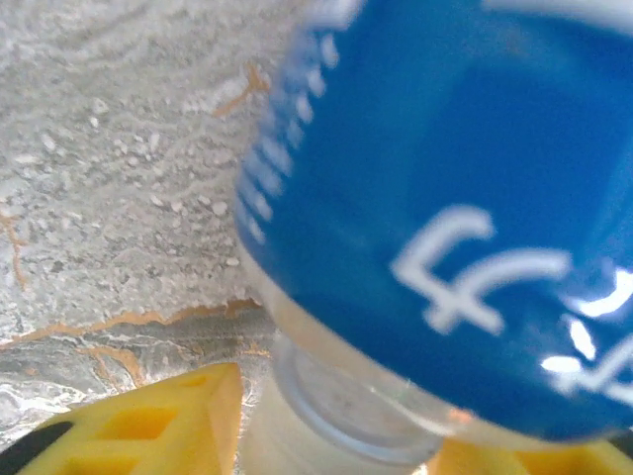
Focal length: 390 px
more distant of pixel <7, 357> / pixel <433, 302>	pixel <7, 357>
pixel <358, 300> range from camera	7.6 centimeters
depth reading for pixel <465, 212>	7.1 centimeters
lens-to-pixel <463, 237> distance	7.2 centimeters
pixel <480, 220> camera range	7.1 centimeters
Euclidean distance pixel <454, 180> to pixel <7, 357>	11.5 centimeters
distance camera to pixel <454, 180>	7.0 centimeters
